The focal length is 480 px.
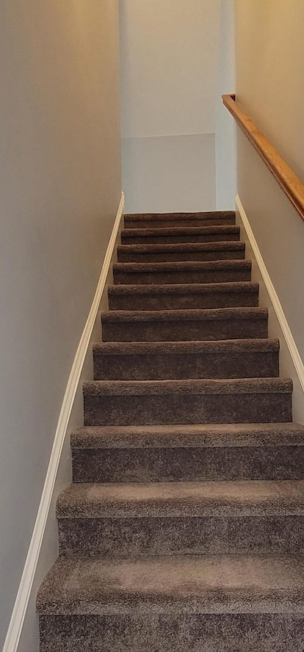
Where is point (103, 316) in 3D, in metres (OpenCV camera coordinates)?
(-0.23, -0.04, 2.38)

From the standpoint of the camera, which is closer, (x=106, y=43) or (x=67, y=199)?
(x=67, y=199)

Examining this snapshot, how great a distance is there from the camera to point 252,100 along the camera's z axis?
2.85 metres

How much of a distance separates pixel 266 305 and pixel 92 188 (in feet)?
3.31

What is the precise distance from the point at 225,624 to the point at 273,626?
0.40 feet

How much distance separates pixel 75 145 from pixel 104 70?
1.12 metres

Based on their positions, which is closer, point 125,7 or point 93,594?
point 93,594

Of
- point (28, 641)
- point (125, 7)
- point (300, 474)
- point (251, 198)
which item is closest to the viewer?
point (28, 641)

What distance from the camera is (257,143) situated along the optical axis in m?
2.28

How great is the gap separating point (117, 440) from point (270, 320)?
3.37 ft

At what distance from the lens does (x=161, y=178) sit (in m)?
5.77

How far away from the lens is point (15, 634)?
1023mm

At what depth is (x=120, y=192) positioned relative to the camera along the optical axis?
11.6 ft

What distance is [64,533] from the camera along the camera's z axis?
1.41 m

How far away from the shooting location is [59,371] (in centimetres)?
163

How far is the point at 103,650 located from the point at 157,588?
20 centimetres

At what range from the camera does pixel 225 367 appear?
213 cm

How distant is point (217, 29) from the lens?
4622 mm

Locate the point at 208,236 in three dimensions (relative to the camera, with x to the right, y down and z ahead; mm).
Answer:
(379, -578, 3298)

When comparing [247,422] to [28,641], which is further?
[247,422]

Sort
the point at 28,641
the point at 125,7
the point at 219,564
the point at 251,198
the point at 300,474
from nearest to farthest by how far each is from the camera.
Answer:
the point at 28,641, the point at 219,564, the point at 300,474, the point at 251,198, the point at 125,7

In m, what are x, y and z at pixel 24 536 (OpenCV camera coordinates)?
(-0.32, 0.53, 1.17)

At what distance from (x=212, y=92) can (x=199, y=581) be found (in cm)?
508
